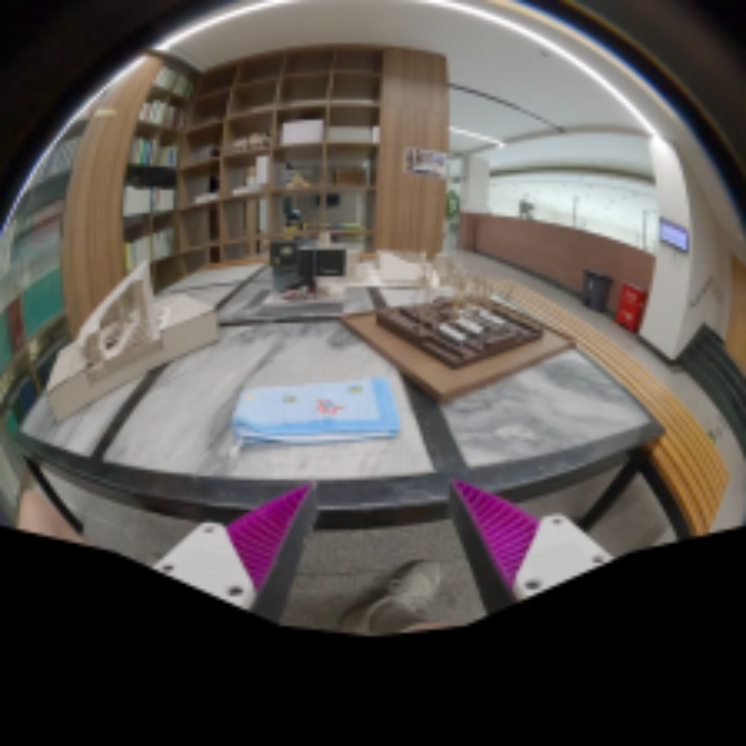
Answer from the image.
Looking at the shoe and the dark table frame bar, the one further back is the shoe.
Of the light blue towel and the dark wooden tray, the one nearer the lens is the light blue towel.
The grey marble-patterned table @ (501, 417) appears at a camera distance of 18.2 in.
